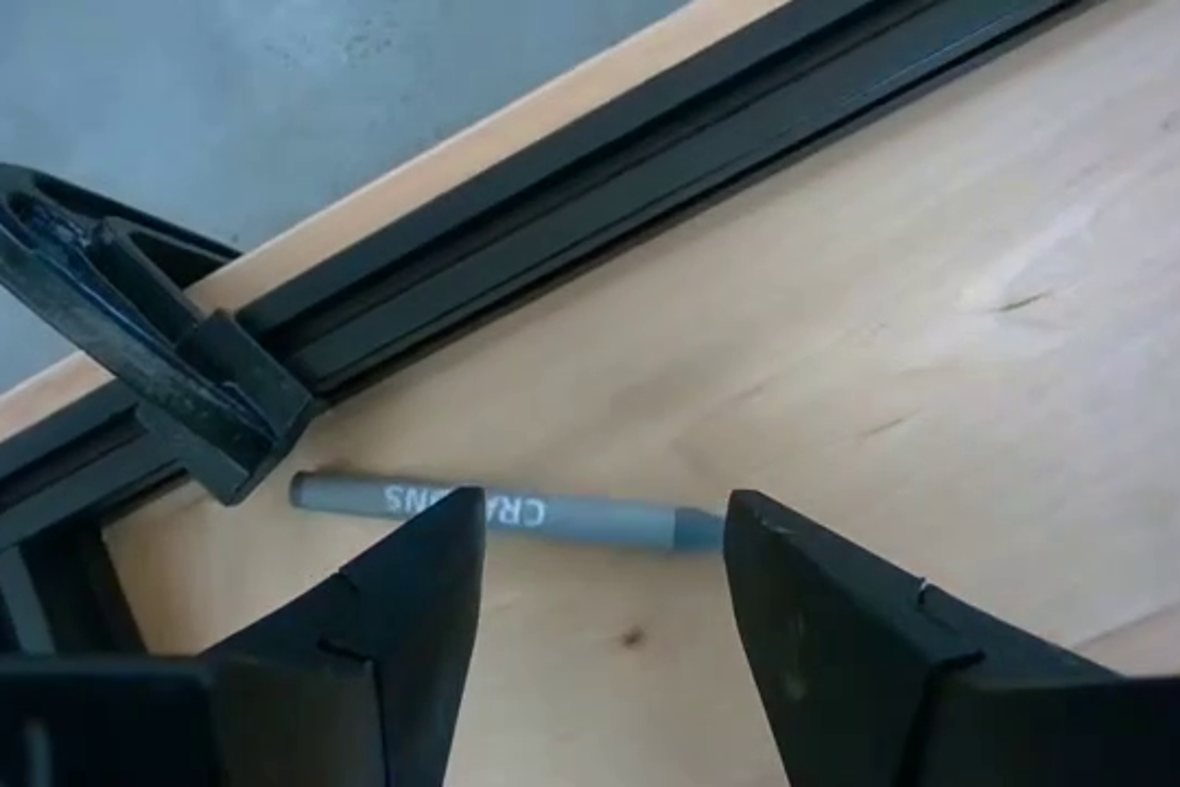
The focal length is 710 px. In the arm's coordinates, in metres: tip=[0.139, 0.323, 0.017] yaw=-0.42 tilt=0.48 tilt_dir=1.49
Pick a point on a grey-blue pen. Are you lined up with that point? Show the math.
Grey-blue pen: at (595, 521)
Spot straight below the gripper: (622, 514)
Gap right in the image: about -0.006 m
Gap up in the image: about -0.002 m
Image right, in the arm's axes = (cos(yaw), sin(yaw)) = (cos(-0.42), sin(-0.42)) = (0.913, -0.408)
Image up, in the arm's axes = (-sin(yaw), cos(yaw)) = (0.408, 0.913)
Move = gap right * image right + gap up * image up = -0.006 * (0.913, -0.408) + (-0.002) * (0.408, 0.913) = (-0.006, 0.001) m
Goal = tip + move = (0.139, 0.323) + (-0.006, 0.001) = (0.133, 0.324) m
Distance to move = sqrt((-0.006)^2 + 0.001^2) = 0.006 m
Lined up (within 0.02 m)? 0.006 < 0.02, so yes
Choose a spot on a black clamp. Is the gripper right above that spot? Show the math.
Black clamp: at (86, 259)
Spot straight below the gripper: (622, 514)
Gap right in the image: about -0.090 m
Gap up in the image: about 0.044 m
Image right, in the arm's axes = (cos(yaw), sin(yaw)) = (cos(-0.42), sin(-0.42)) = (0.913, -0.408)
Image up, in the arm's axes = (-sin(yaw), cos(yaw)) = (0.408, 0.913)
Move = gap right * image right + gap up * image up = -0.090 * (0.913, -0.408) + 0.044 * (0.408, 0.913) = (-0.064, 0.077) m
Goal = tip + move = (0.139, 0.323) + (-0.064, 0.077) = (0.075, 0.400) m
Distance to move = sqrt((-0.064)^2 + 0.077^2) = 0.100 m
Lined up (within 0.02 m)? 0.100 >= 0.02, so no
